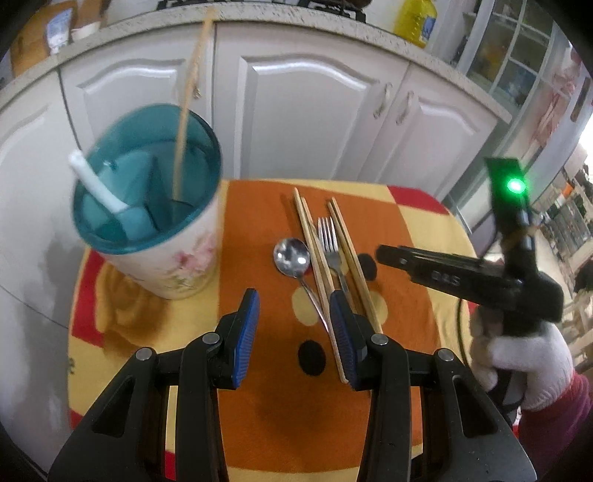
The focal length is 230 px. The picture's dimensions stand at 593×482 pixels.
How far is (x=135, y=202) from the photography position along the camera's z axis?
6.55 inches

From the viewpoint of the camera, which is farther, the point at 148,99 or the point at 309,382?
the point at 148,99

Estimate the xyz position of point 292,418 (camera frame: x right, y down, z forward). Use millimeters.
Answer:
(0, 157, 160)

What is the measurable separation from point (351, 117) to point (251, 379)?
0.587 meters

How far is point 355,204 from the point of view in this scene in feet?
1.060

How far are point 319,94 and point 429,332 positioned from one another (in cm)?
52.1

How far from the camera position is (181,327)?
0.188 m

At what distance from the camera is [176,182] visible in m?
0.171

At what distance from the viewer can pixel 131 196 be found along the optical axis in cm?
16.3

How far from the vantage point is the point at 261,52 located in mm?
351

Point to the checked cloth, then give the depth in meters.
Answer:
[256, 426], 0.150 meters

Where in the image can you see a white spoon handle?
[96,182]

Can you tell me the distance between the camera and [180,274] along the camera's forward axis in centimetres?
15.7

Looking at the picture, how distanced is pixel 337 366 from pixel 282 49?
54.9 cm

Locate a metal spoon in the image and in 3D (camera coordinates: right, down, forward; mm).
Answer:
(293, 256), at (0, 14, 235)

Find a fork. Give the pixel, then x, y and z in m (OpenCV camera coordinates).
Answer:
(330,237), at (0.044, -0.006, 0.272)

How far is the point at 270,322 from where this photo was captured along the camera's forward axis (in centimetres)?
21.0

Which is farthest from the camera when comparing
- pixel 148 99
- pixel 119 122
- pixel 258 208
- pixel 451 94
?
pixel 451 94

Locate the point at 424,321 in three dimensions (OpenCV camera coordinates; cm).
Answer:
(16.1, 9.7, 23.5)

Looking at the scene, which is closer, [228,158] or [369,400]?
[369,400]

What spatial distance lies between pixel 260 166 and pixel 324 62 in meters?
0.342
